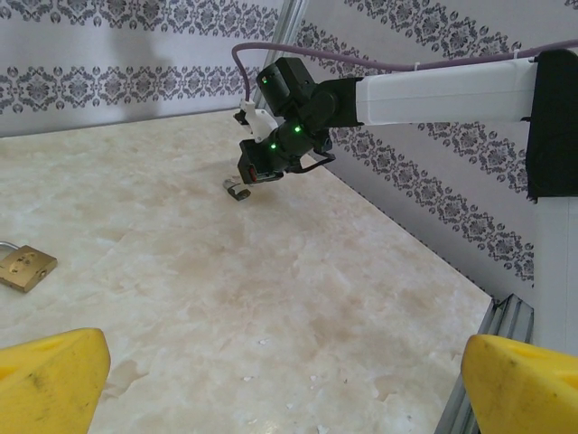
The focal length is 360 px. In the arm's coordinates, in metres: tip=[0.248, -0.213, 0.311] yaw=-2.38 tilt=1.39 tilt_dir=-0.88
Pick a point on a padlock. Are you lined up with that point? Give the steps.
Padlock: at (27, 266)
Going straight down, the gripper lands: below the picture
Offset right in the picture ≈ -0.196 m
Offset up in the picture ≈ 0.219 m
Picture right, in the arm's axes = (cos(yaw), sin(yaw)) = (cos(-2.38), sin(-2.38)) = (-0.724, -0.690)
Picture up, in the arm's axes = (-sin(yaw), cos(yaw)) = (0.690, -0.724)
Move = offset right * picture right + offset up * picture up = -0.196 * (-0.724, -0.690) + 0.219 * (0.690, -0.724) = (0.293, -0.023) m
New position = tip + move = (0.248, -0.213) + (0.293, -0.023) = (0.541, -0.236) m
Distance to move = sqrt(0.293^2 + (-0.023)^2) = 0.294 m
Lined up (within 0.02 m)? 0.294 >= 0.02, so no
